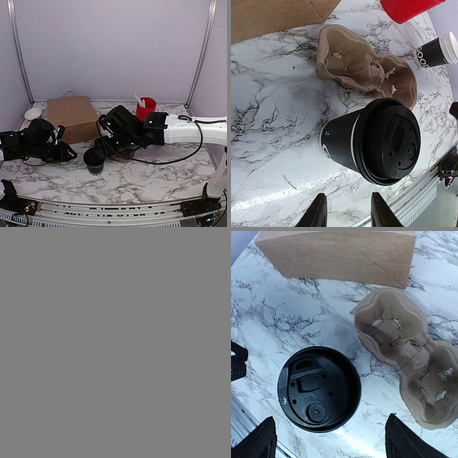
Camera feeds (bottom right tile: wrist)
**Question:** What's the along-axis gap between the gripper tips and the lid at (319, 389)? A rough figure will do.
**Answer:** Something like 50 mm.

**Question:** What's the distance from the claw tips to the moulded cardboard cup carrier at (413, 354)? A rough figure will do.
**Answer:** Around 154 mm, I'd say.

**Question:** For this frame, decide whether the end effector is aligned with the lid at (319, 389) to within 35 mm. (yes/no)
**Answer:** Yes.

